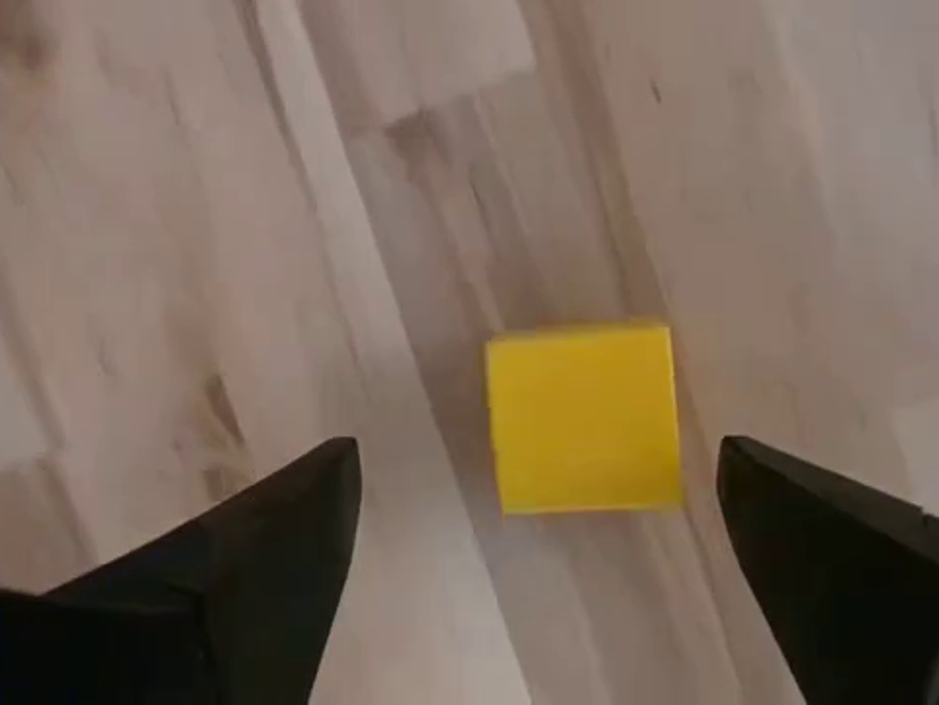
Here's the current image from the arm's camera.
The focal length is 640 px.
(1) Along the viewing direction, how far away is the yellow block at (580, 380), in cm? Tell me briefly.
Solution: The distance from the camera to the yellow block at (580, 380) is 10.2 cm.
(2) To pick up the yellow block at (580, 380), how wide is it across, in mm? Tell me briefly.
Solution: To grasp the yellow block at (580, 380), the gripper must open about 30 mm.
